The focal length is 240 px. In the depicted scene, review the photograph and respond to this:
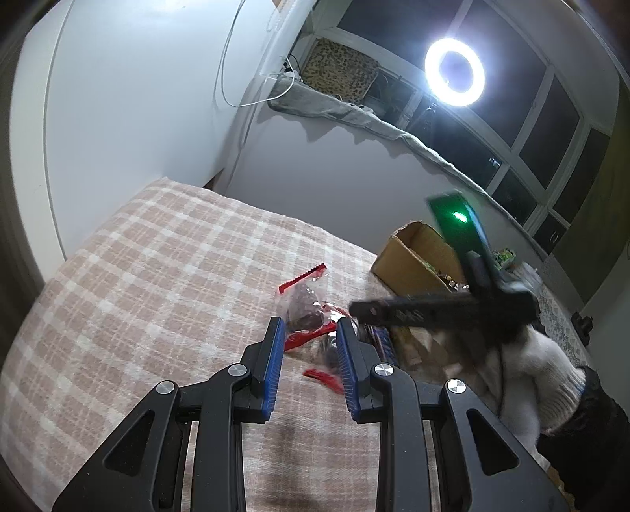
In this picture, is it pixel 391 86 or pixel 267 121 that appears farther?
pixel 391 86

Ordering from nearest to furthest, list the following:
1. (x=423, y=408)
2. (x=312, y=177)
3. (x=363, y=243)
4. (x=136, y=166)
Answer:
(x=423, y=408) → (x=136, y=166) → (x=312, y=177) → (x=363, y=243)

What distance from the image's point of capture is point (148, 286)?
0.591 feet

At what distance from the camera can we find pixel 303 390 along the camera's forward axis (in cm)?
17.3

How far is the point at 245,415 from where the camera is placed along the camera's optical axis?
64 mm

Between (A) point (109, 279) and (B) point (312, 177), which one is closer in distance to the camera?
(A) point (109, 279)

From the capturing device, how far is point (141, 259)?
0.644 feet

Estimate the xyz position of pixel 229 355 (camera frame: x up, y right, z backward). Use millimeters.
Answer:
(-72, -63, -171)

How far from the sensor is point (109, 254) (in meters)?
0.180

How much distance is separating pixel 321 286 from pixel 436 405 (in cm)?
21.6

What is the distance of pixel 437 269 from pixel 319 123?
51.0 cm

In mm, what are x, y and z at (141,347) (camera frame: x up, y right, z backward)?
(-63, -125, -141)

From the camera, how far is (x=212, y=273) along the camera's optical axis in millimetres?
226

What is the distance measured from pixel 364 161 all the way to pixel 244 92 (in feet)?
1.339

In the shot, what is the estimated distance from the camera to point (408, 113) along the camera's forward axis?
3.717ft

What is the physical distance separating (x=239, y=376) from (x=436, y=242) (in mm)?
434

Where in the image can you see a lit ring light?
(455,72)

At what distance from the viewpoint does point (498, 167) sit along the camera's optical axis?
1305mm
